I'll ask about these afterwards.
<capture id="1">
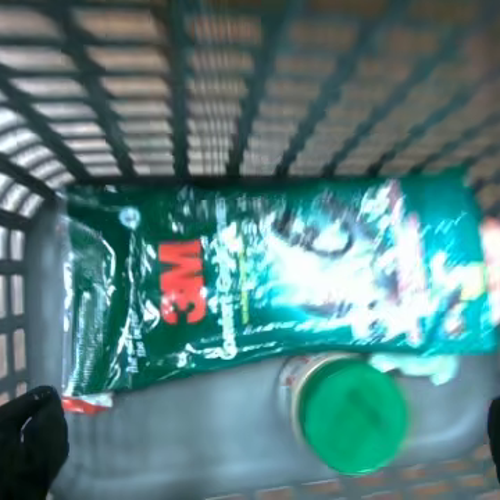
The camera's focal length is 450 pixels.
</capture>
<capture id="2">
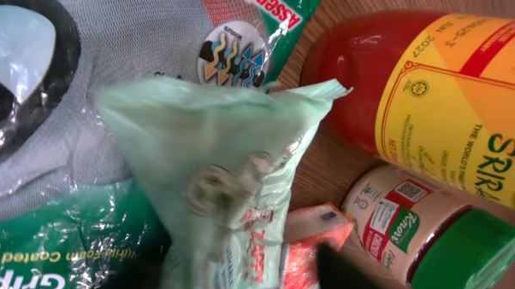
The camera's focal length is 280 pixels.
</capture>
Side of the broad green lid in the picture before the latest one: right.
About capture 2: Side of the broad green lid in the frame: right.
